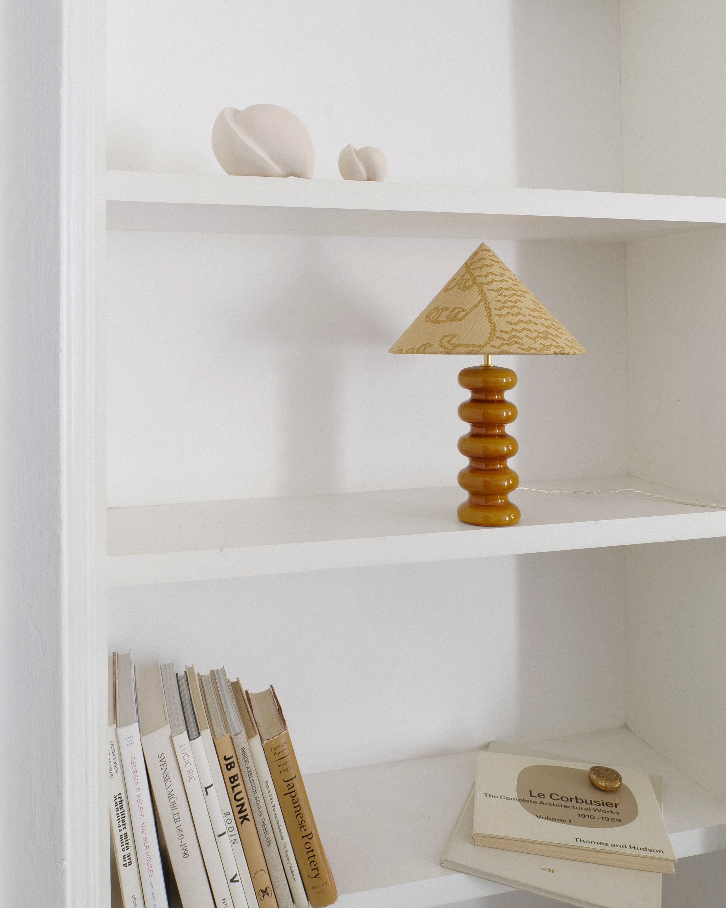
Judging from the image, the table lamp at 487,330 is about 0.38 m long.
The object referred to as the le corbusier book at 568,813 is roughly 0.29 m long.
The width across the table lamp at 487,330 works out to 0.26 m.
